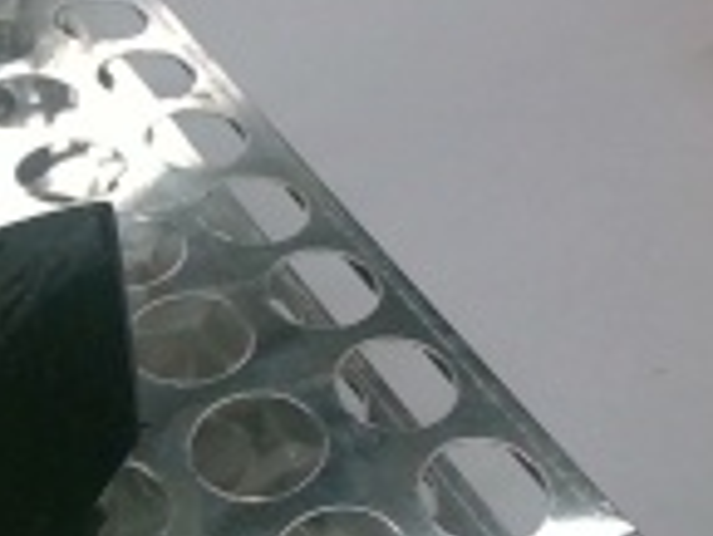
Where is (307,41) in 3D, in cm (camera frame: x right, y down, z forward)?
(-1.6, -7.8, 37.4)

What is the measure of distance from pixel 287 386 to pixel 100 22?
0.355ft

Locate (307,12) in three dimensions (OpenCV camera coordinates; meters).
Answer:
(-0.016, -0.091, 0.386)

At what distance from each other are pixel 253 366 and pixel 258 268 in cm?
2.2

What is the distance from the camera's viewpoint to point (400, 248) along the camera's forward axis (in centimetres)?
29.9

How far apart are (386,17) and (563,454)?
0.259m

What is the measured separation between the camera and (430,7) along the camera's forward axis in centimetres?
39.8

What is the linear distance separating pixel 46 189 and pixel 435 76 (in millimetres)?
191

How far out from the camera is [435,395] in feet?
0.549

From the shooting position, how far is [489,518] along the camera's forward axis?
0.152 metres

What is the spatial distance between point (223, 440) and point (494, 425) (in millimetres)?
40

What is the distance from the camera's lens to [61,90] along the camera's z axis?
0.716 ft

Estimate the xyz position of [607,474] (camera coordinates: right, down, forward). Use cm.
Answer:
(5.9, 4.8, 24.6)

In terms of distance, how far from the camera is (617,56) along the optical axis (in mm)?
382

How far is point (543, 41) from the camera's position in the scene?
386 mm

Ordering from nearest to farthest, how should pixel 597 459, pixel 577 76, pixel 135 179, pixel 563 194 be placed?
1. pixel 135 179
2. pixel 597 459
3. pixel 563 194
4. pixel 577 76

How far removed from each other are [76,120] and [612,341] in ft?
0.474

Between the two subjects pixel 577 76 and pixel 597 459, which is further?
pixel 577 76

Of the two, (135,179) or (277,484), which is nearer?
(277,484)

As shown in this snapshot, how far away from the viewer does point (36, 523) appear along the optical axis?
0.079 meters

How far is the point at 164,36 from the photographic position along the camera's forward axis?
235mm

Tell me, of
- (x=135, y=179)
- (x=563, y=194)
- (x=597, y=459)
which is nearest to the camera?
(x=135, y=179)

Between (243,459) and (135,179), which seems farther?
(135,179)
